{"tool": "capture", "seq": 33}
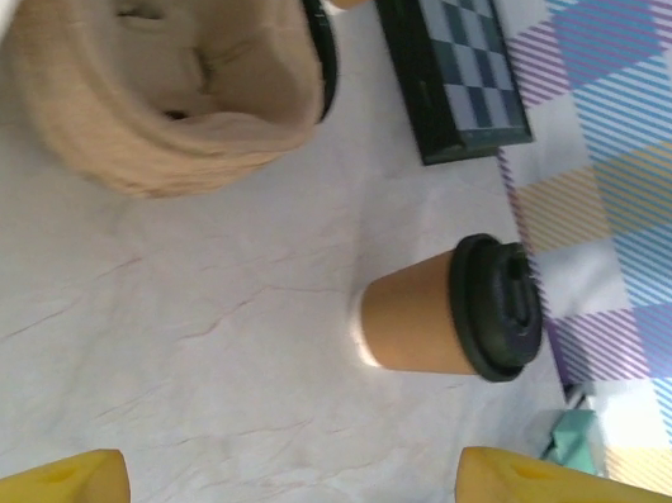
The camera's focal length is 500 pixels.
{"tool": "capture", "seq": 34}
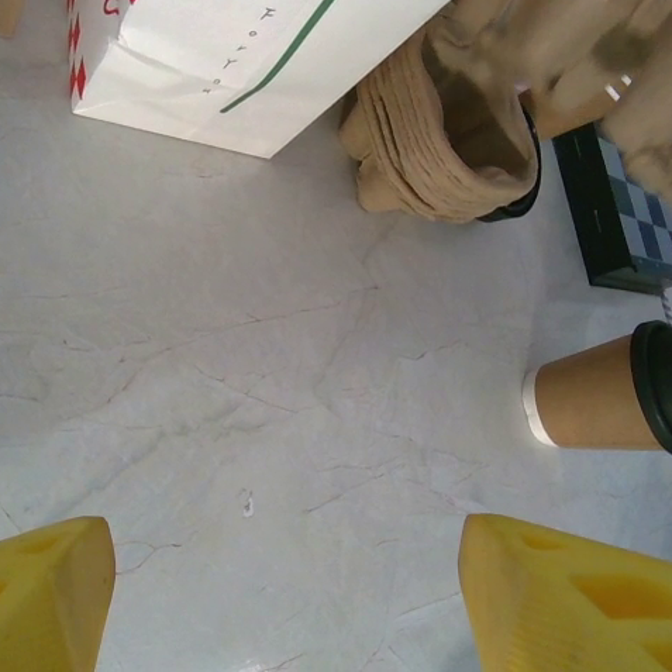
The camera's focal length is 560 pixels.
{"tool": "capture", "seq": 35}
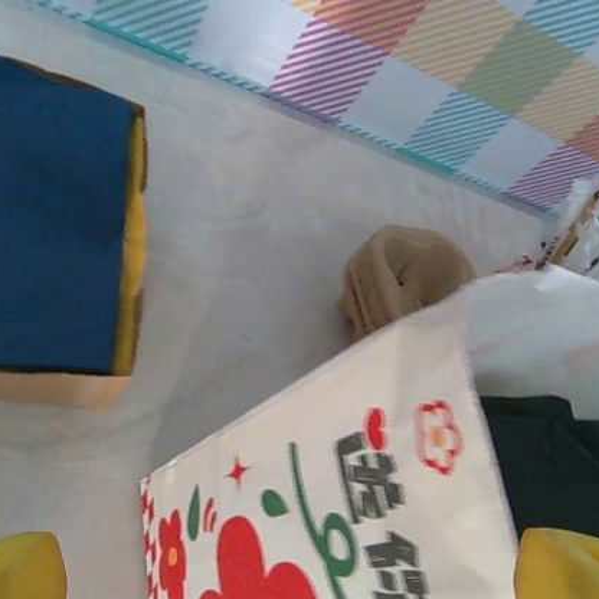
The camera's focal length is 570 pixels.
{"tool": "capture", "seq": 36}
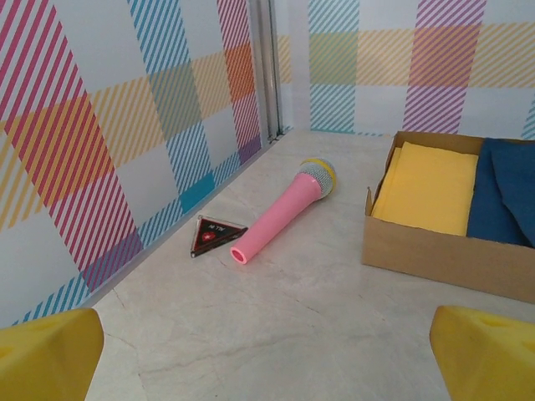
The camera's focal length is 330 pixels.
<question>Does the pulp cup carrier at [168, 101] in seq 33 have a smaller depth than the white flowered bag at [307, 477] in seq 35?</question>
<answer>no</answer>
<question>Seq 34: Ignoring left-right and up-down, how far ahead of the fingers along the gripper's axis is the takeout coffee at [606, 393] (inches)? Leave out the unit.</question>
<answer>9.2</answer>
